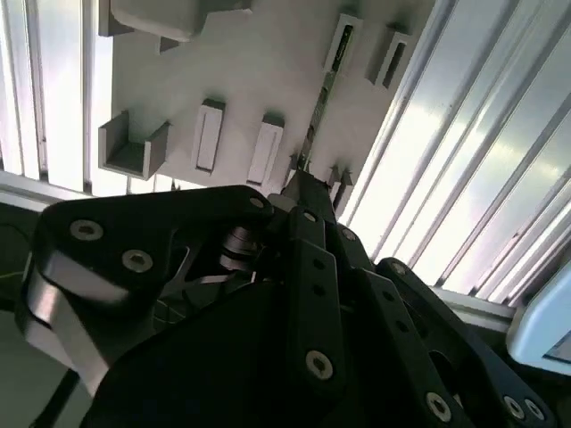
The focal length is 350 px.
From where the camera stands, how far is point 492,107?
270 mm

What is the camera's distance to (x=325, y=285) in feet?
0.289

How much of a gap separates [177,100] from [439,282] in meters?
0.306

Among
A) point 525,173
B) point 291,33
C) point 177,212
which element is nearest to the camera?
point 177,212

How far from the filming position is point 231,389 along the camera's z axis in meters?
0.062

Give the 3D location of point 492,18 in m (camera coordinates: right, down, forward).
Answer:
(0.143, -0.132, 0.239)

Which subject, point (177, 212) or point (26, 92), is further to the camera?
point (26, 92)

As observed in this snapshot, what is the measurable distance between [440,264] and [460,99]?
6.44 inches

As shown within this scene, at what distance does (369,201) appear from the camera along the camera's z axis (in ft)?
1.046

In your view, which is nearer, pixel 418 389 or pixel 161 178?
pixel 418 389

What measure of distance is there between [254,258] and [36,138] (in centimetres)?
28.7

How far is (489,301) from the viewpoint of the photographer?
375 millimetres

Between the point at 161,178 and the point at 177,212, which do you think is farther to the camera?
the point at 161,178

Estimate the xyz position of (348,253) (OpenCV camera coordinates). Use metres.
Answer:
(0.021, 0.014, 0.117)

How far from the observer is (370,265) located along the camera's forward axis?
118mm

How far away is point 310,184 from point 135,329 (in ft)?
0.344

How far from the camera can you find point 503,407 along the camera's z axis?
0.256ft

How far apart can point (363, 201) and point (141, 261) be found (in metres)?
0.266

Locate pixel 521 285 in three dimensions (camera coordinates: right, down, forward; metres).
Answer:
(0.245, 0.077, 0.361)

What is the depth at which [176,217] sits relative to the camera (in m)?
0.091

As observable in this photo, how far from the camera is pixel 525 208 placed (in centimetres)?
31.4

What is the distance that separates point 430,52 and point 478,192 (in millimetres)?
130

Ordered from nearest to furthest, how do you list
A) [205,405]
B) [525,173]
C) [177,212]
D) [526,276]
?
[205,405] < [177,212] < [525,173] < [526,276]
